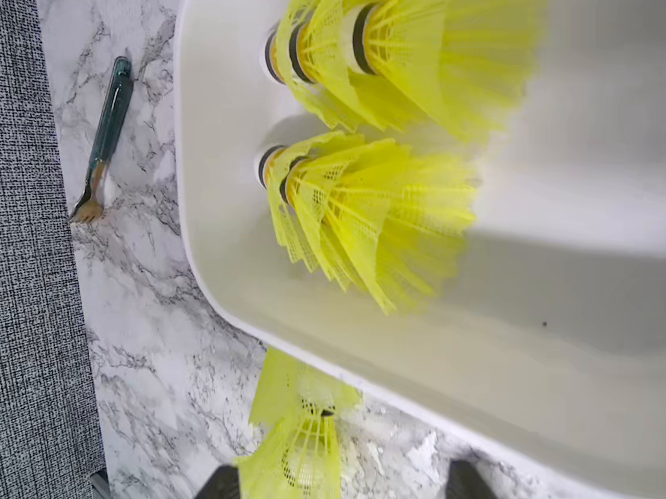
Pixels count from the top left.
How much further along its pointing direction must the tool tip go to reach the level of the green-handled gold fork at <87, 211>? Round it.
approximately 0.34 m

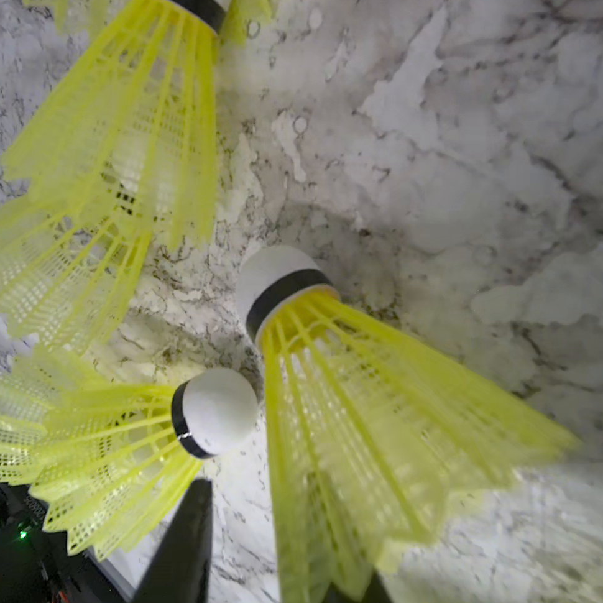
How much further along its pointing direction must the tool tip go to reach the level of the shuttlecock at <107, 448>? Round it.
approximately 0.04 m

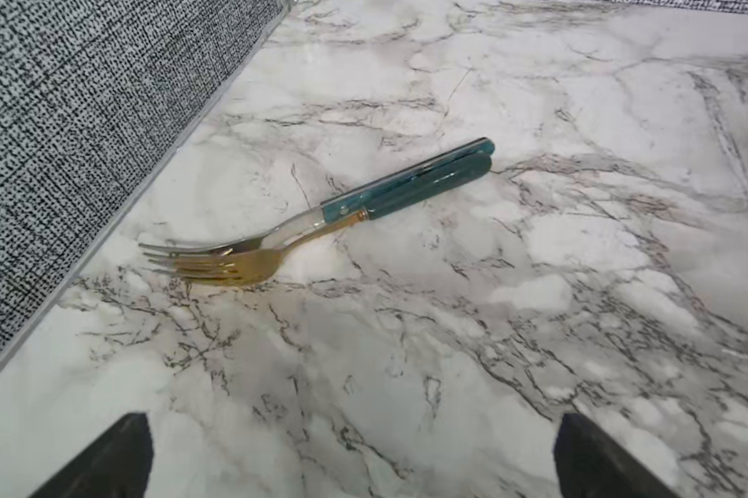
How much further along its pointing direction must the tool tip go to reach the level of the green-handled gold fork at <241, 262>? Round it.
approximately 0.11 m

